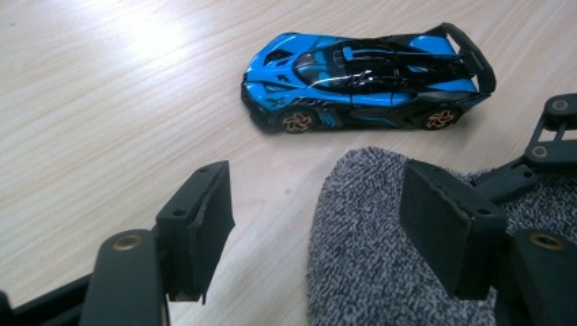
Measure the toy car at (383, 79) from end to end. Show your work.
Real span ≈ 15.1 cm
Edges: (242, 88), (493, 73)
Span in the image = √((493 - 242)² + (88 - 73)²) = 251 px
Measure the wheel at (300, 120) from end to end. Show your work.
Real span ≈ 2.2 cm
Edges: (279, 120), (316, 120)
Span in the image = 316 - 279 = 37 px
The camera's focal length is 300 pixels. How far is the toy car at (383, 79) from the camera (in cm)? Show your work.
Distance from the camera = focal length · real span / span in the image = 300 · 15.1 / 251 = 18.0 cm
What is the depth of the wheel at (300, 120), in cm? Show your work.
Distance from the camera = focal length · real span / span in the image = 300 · 2.2 / 37 = 17.8 cm
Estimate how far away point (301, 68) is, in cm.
18.1
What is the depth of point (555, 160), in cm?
12.3
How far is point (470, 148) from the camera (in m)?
0.187
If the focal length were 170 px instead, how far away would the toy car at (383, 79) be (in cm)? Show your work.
Distance from the camera = focal length · real span / span in the image = 170 · 15.1 / 251 = 10.2 cm
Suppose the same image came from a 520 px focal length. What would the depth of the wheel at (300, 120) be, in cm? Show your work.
Distance from the camera = focal length · real span / span in the image = 520 · 2.2 / 37 = 30.9 cm
